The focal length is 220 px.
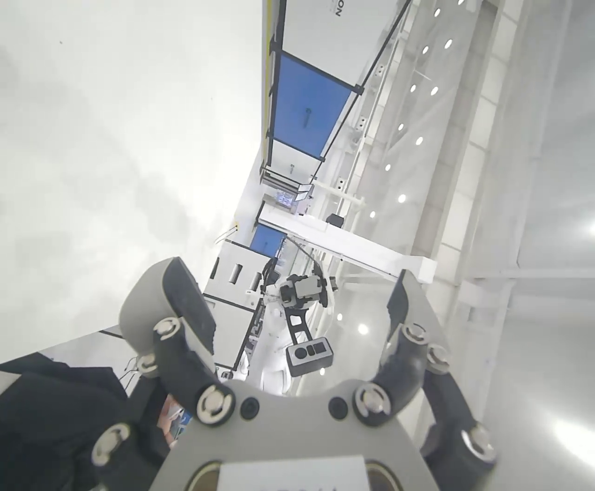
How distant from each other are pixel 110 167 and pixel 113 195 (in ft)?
0.094

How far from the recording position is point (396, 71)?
5.553m

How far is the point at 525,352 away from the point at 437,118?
4775mm

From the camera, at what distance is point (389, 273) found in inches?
167.35

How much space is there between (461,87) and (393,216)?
2.958 meters

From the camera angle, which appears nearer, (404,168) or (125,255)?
(125,255)

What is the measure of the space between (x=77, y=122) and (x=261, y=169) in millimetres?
3782

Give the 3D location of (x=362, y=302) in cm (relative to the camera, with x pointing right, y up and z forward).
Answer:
(164.9, -104.5, 508.5)

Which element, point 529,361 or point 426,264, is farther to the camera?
point 426,264

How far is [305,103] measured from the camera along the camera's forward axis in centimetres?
243.4

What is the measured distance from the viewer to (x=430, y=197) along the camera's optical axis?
4.348m

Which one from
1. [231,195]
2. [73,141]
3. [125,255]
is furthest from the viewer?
[231,195]

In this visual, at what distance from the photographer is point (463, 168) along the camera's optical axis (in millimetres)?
3987

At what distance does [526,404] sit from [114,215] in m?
4.446

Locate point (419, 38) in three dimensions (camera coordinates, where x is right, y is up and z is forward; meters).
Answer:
(3.276, 5.847, 5.371)

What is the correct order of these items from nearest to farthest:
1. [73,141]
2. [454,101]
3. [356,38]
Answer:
[73,141] < [356,38] < [454,101]

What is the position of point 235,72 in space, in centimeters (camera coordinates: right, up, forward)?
(-10.4, 32.8, 36.3)

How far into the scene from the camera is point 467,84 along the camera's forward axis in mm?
4304

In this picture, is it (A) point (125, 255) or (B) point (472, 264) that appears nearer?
(A) point (125, 255)

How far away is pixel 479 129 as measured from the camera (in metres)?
3.925

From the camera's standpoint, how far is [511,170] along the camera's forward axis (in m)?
3.476

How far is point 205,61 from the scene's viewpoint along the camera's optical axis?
27.2 centimetres

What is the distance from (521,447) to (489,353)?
1.212 metres
